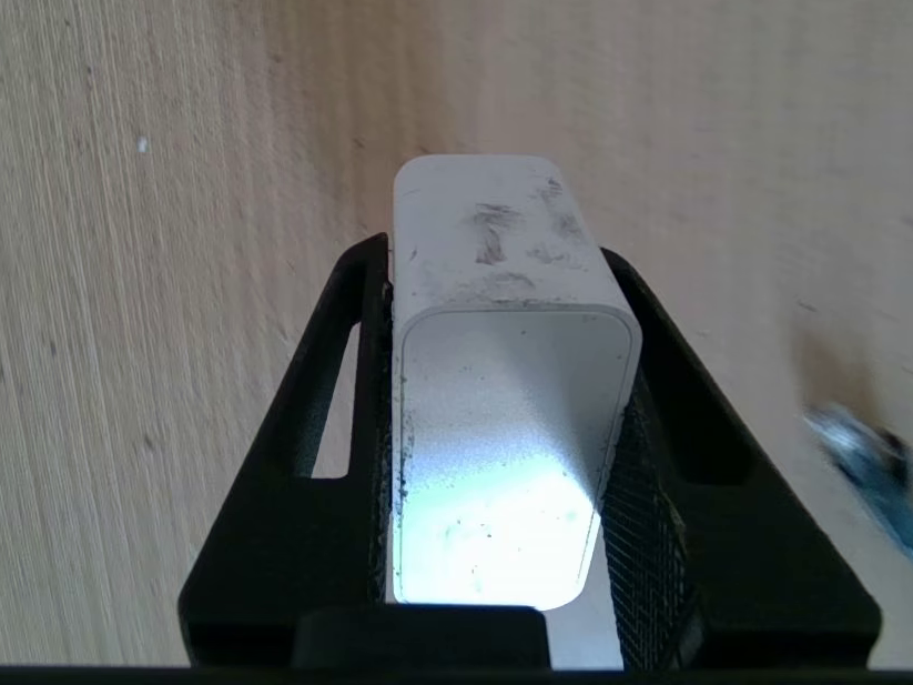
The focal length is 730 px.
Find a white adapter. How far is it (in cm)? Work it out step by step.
Pixel: (504, 329)
Edges: (393, 382), (634, 384)
Apparent span = √((634 - 393)² + (384 - 382)²) = 241 px
Actual span ≈ 3.1 cm
Distance = focal length · actual span / apparent span = 730 · 3.1 / 241 = 9.4 cm
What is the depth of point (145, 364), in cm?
17.2
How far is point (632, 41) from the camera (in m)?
0.164
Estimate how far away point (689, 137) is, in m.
0.170
